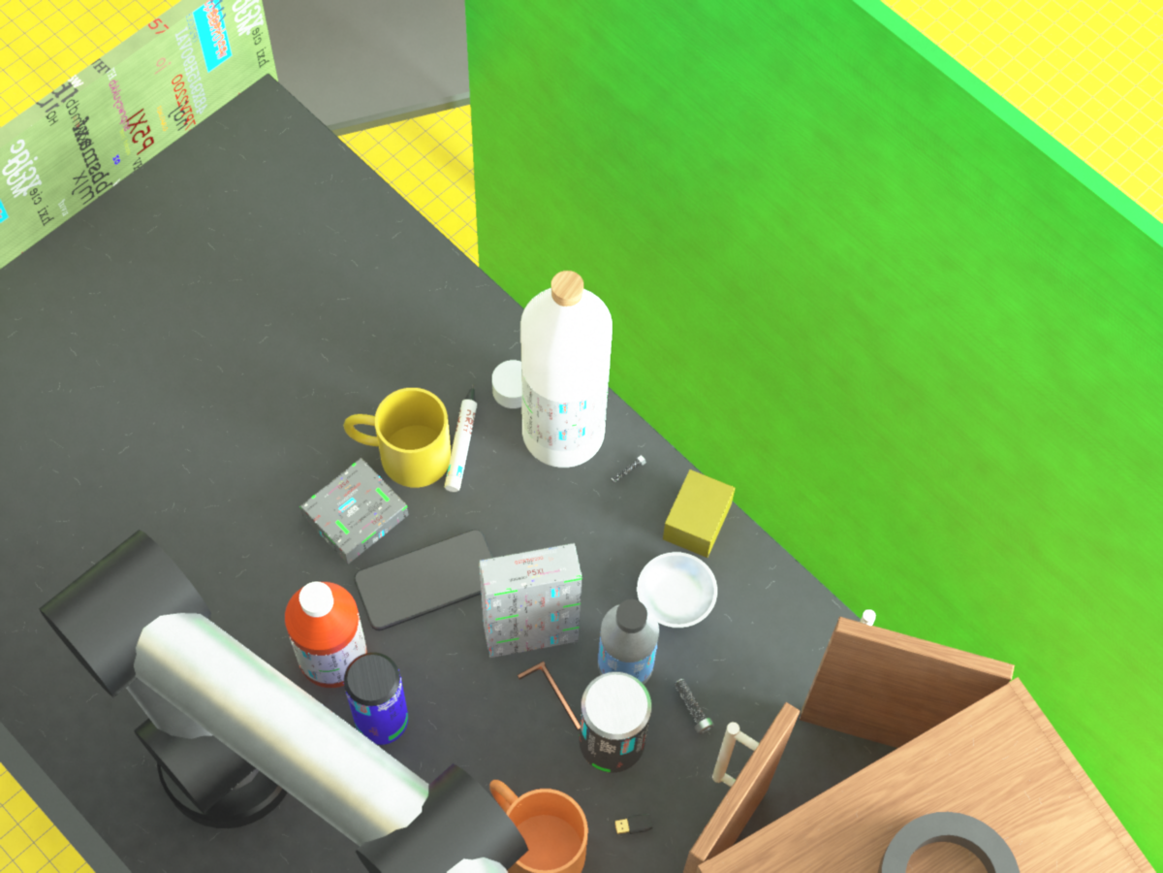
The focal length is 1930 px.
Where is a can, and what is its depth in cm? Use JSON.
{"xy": [376, 697], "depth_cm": 179.9}
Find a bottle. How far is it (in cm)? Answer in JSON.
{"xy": [564, 371], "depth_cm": 185.5}
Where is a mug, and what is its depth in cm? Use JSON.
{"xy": [546, 829], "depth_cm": 188.0}
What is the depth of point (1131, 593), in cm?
221.6
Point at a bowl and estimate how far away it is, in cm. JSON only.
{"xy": [677, 589], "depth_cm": 199.1}
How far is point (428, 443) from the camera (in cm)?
205.7
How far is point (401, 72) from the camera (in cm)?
281.9
